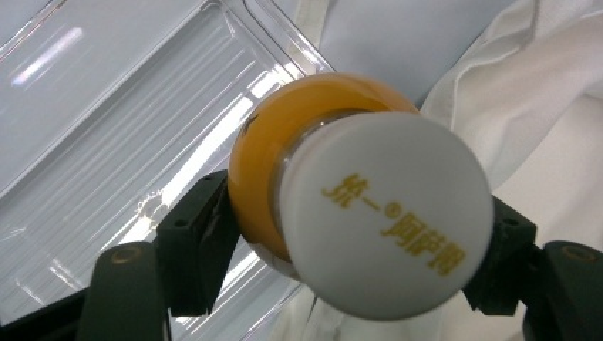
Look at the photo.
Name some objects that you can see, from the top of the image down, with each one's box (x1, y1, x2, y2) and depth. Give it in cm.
clear plastic tray: [0, 0, 331, 340], 20.0 cm
white cloth: [273, 0, 603, 341], 14.7 cm

